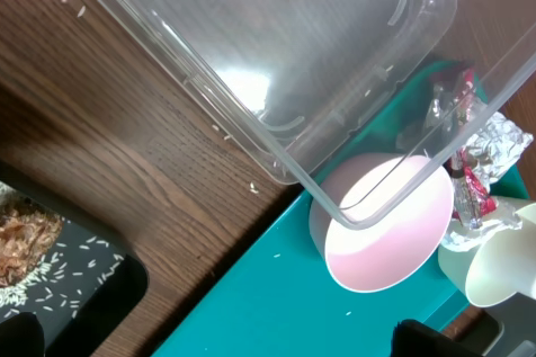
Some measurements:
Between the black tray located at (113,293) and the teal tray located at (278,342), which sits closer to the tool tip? black tray
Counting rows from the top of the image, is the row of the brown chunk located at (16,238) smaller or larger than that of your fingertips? smaller
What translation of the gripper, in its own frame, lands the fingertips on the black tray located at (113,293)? left 3.1 inches, down 4.2 inches and forward 5.7 inches
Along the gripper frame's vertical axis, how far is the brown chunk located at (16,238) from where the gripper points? down 1.7 inches
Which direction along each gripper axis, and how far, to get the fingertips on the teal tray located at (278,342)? right 2.4 inches, down 8.6 inches and forward 7.9 inches
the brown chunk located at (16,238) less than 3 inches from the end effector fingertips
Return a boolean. false
